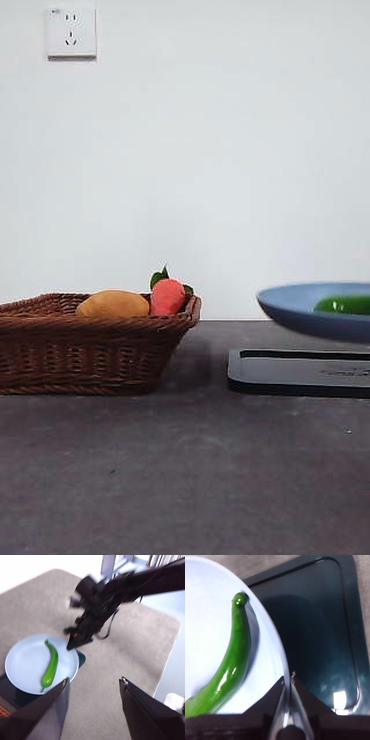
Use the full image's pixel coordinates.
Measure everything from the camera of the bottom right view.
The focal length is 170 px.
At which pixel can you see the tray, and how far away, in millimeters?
[316,632], 176 millimeters

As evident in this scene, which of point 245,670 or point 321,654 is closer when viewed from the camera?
point 245,670

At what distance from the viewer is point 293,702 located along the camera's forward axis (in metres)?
0.109

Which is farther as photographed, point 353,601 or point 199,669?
point 199,669

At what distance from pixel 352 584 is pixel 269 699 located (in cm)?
12.6

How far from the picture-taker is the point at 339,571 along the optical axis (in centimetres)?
16.1

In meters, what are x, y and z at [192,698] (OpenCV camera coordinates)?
(-0.081, 0.049, 0.172)

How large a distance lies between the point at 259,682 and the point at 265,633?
0.044 m

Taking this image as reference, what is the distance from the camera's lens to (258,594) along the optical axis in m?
0.209

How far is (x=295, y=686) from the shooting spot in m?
0.109

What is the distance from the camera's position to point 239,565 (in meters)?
0.222

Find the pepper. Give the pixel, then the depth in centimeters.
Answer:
[231,667], 14.2 centimeters

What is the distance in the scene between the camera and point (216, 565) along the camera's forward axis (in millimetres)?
136

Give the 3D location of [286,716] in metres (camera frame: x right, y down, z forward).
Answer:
(0.006, 0.047, 0.119)

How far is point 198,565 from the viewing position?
0.142 metres

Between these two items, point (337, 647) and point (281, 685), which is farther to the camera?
point (337, 647)

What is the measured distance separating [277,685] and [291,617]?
3.86 inches

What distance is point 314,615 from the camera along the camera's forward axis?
17.6 cm

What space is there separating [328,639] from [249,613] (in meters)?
0.081
